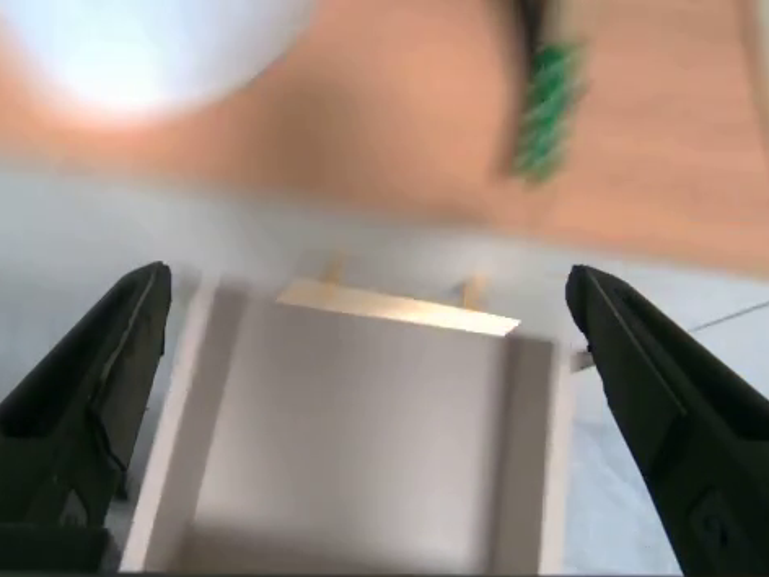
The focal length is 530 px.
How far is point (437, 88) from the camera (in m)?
0.25
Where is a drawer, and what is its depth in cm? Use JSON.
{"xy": [362, 445], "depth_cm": 60.3}
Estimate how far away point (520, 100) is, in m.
0.25
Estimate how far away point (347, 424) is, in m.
0.61
